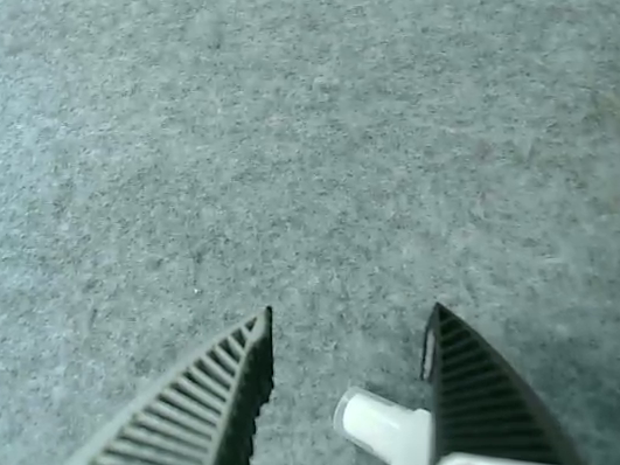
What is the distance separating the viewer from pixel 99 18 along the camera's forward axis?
36.6 centimetres

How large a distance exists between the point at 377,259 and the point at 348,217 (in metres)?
0.026

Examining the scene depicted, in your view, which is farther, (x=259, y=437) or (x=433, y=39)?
(x=433, y=39)

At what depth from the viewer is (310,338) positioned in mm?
214

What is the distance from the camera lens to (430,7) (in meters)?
0.298

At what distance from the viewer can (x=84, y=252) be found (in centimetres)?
26.3

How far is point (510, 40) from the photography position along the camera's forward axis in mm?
272

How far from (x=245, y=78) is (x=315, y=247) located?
122mm

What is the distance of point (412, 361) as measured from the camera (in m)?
0.199

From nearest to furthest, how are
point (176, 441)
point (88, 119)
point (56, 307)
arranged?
1. point (176, 441)
2. point (56, 307)
3. point (88, 119)

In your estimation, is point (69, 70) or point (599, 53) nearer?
point (599, 53)

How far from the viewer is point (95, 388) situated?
225mm

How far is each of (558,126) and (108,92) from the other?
9.94 inches

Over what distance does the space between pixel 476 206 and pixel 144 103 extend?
0.653 ft

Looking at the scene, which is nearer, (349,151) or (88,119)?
(349,151)

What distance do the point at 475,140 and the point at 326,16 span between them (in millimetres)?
129

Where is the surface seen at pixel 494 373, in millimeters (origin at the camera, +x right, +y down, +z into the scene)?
(35, 27, 100)

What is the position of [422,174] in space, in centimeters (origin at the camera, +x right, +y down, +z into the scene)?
(5.2, -2.7, 24.1)

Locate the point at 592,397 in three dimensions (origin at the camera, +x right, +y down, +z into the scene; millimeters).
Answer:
(97, 57, 179)

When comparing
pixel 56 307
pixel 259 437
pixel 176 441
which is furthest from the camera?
pixel 56 307

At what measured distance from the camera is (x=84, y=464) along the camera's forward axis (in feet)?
0.264

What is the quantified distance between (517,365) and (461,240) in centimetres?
5.5

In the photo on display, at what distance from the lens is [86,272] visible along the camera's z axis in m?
0.257
